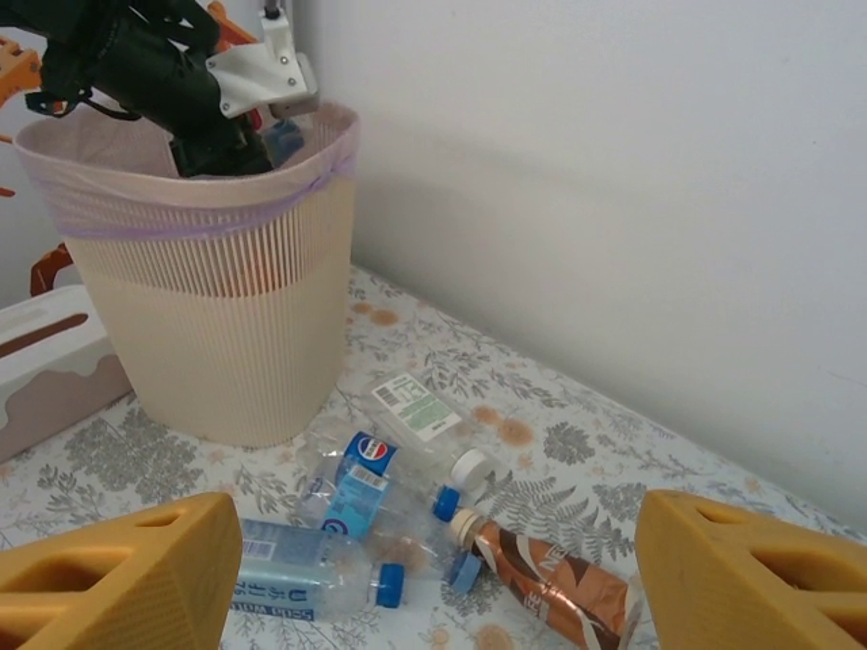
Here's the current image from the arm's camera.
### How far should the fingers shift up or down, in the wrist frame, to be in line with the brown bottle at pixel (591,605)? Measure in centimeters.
down by 29.0

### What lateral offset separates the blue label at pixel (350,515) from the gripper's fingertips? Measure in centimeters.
left by 7.0

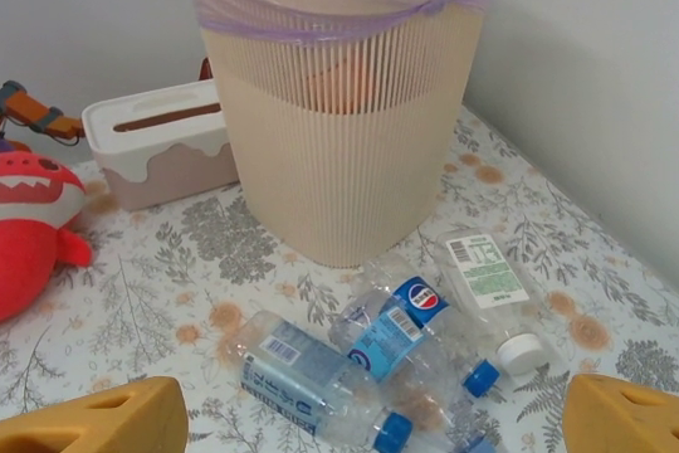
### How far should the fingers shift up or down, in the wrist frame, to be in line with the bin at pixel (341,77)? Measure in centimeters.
up by 0.2

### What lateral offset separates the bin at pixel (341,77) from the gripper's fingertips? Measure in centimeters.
left by 2.4

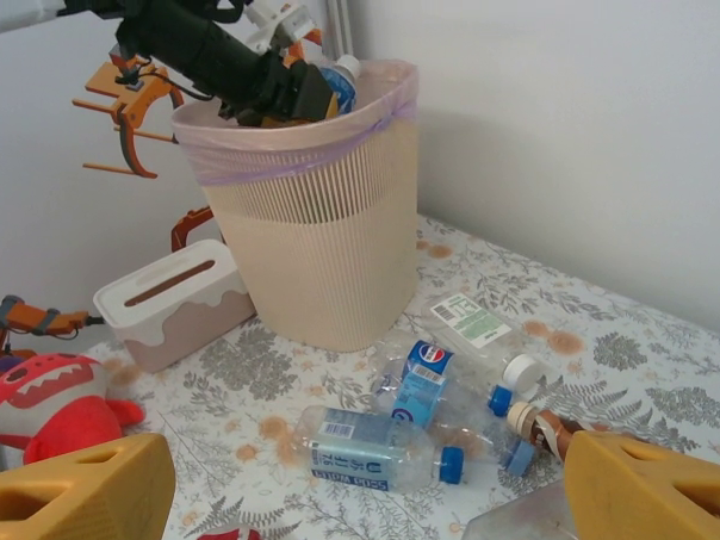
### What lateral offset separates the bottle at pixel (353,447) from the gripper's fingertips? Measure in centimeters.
left by 1.2

